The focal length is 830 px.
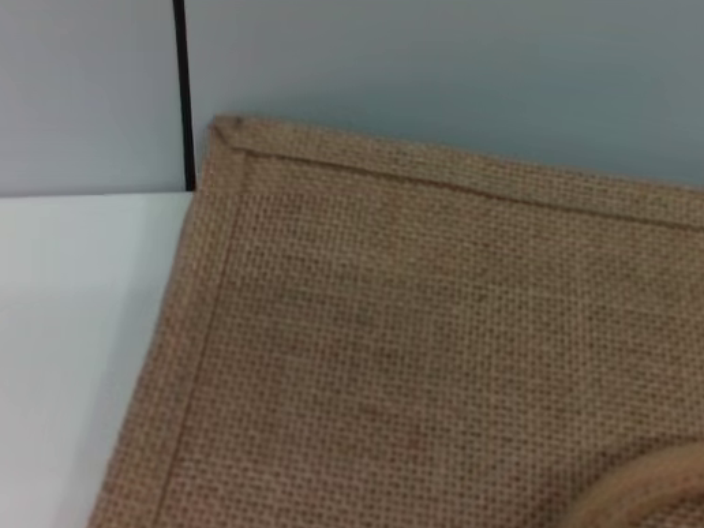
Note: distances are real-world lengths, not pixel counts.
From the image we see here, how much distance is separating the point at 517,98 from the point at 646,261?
7.6 centimetres

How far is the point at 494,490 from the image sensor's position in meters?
0.254

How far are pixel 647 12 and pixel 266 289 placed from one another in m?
0.159

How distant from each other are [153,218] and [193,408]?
9.3 centimetres

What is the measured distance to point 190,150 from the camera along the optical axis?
0.324 m

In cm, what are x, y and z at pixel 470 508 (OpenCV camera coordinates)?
(3.5, 7.4, 25.1)

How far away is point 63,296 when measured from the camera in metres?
0.297

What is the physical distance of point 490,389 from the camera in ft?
0.890

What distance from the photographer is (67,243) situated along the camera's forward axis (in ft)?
1.031

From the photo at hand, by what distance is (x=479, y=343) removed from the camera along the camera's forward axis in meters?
0.280

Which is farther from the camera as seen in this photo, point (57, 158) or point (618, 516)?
point (57, 158)

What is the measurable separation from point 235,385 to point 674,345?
148 millimetres

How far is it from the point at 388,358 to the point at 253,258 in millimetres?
60

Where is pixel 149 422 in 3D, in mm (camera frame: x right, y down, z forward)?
(-63, 49, 259)

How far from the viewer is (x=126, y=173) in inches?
13.17

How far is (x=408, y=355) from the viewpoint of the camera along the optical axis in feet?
0.905

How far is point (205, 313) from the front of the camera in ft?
0.917

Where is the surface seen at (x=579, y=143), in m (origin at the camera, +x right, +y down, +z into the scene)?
(0.090, -0.048, 0.332)

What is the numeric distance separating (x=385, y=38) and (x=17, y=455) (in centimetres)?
18.2
